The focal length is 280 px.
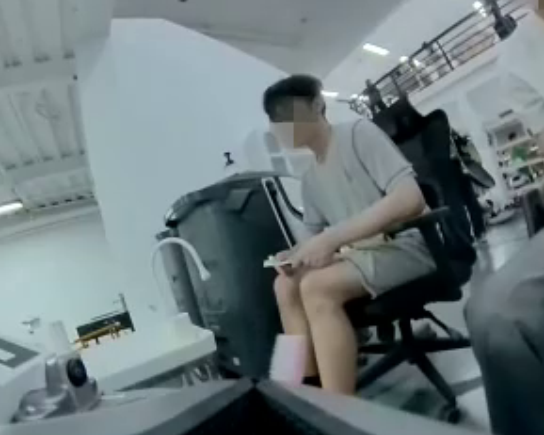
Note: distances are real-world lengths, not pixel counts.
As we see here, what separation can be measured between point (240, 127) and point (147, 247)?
179.8 cm

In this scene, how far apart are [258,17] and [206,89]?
13.348 ft

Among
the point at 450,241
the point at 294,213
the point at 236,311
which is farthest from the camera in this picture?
the point at 294,213

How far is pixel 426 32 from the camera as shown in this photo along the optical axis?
5.415 meters

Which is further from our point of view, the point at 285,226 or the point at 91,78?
the point at 91,78

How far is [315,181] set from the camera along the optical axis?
112.8 cm

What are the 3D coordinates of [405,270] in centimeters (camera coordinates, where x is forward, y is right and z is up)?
(82.1, 41.2, -15.8)

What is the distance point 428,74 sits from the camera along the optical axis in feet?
17.533

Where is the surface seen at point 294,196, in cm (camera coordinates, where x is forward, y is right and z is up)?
(138.3, 11.1, 10.1)

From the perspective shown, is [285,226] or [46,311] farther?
[46,311]

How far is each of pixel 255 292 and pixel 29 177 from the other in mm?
3388

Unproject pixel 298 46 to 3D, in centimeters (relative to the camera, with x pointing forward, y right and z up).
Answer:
(645.9, 66.1, 421.0)

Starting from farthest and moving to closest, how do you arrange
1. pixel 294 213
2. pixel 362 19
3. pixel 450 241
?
1. pixel 362 19
2. pixel 294 213
3. pixel 450 241

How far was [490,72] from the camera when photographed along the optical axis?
4255 mm

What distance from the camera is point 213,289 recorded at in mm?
1238

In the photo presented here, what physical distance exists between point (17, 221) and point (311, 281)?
4.569 meters

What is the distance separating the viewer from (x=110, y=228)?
1.405 meters

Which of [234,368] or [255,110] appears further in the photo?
[255,110]

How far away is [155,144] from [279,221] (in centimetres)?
154.9

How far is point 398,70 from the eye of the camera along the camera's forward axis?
19.155 feet

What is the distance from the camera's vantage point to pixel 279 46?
6.329m

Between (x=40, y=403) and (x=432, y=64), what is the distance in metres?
7.039

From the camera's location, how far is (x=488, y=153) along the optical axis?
178.13 inches
